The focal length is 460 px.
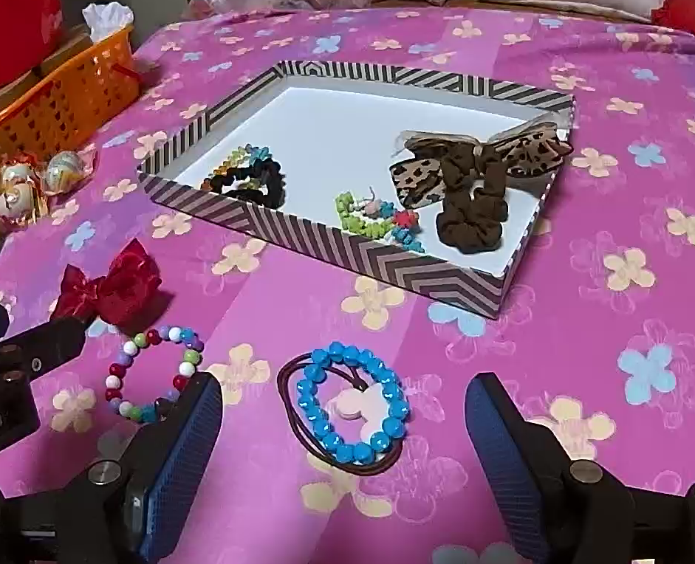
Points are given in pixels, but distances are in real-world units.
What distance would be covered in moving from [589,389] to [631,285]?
0.082m

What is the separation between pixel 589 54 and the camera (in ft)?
1.505

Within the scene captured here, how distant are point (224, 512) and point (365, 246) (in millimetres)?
164

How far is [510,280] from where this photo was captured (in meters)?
0.245

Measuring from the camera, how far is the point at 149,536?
6.5 centimetres

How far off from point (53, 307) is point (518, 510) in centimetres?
37.1

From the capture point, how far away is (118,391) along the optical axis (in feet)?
0.833

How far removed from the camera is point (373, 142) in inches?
15.29

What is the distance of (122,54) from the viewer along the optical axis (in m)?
0.546

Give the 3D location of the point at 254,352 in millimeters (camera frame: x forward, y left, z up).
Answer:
(263, 55, -42)

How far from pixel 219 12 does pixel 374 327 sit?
88.0 centimetres

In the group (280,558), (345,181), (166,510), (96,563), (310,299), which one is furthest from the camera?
(345,181)

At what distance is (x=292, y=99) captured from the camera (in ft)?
1.566

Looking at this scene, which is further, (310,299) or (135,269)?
(135,269)

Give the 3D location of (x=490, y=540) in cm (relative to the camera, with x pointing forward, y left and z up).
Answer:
(17.1, -6.3, -11.4)

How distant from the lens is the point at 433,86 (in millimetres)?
402

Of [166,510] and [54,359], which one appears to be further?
[54,359]
